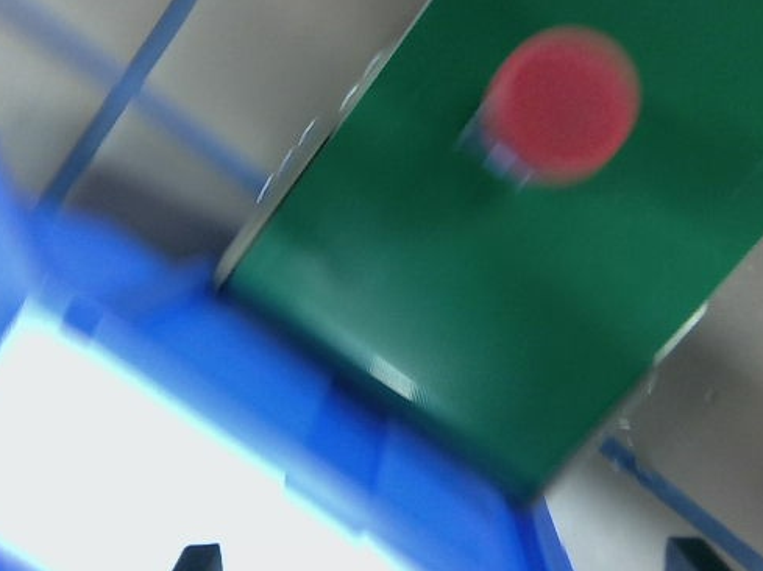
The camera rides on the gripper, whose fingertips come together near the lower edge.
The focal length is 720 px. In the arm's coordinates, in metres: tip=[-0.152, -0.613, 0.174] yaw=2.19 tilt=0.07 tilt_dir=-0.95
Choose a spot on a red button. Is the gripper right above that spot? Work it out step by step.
Red button: pixel (562, 100)
Where the gripper would land: (438, 420)
Offset right in the image ~ 0.036 m
Offset up in the image ~ 0.107 m
Image right, in the arm's axes = (cos(yaw), sin(yaw)) = (cos(2.19), sin(2.19)) = (-0.580, 0.814)
Image up, in the arm's axes = (-sin(yaw), cos(yaw)) = (-0.814, -0.580)
Move = offset right * image right + offset up * image up = 0.036 * (-0.580, 0.814) + 0.107 * (-0.814, -0.580) = (-0.108, -0.033) m
New position = tip + move = (-0.152, -0.613) + (-0.108, -0.033) = (-0.260, -0.646) m
Distance to move = sqrt((-0.108)**2 + (-0.033)**2) = 0.113 m
Lined up (within 0.02 m)? 0.113 >= 0.02, so no
